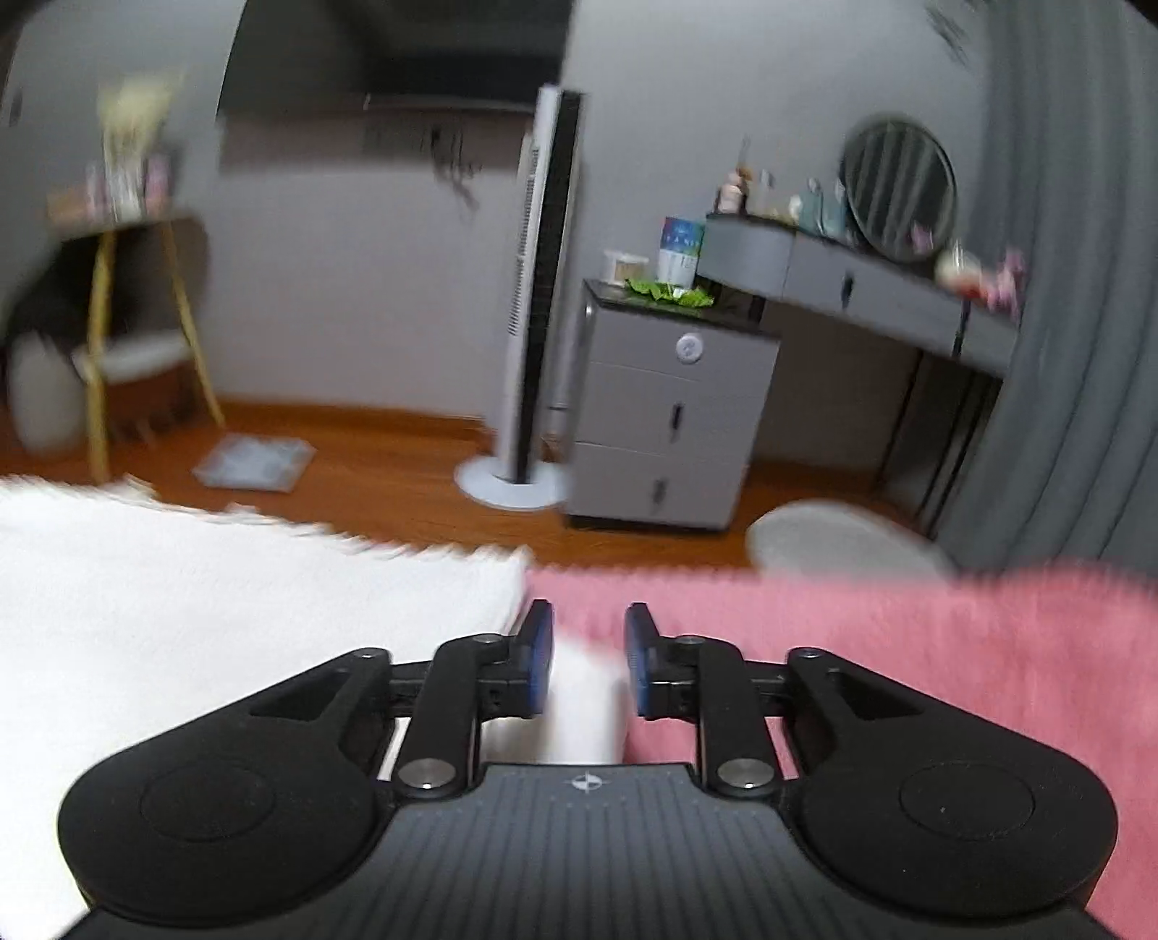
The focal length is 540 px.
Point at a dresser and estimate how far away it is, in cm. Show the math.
Position in the image: (669, 396)
Endpoints: (571, 401), (758, 425)
Apparent size = sqrt((758 - 571)**2 + (425 - 401)**2) = 189 px
Physical size ~ 42.6 cm
Distance = focal length * physical size / apparent size = 540 * 42.6 / 189 = 121.7 cm
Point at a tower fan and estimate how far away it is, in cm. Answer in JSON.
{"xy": [512, 478], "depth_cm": 139.5}
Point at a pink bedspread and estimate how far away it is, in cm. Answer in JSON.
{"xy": [975, 641], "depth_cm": 25.1}
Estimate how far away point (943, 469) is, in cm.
149.3
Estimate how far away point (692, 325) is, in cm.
106.5
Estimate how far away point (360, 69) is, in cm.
102.5
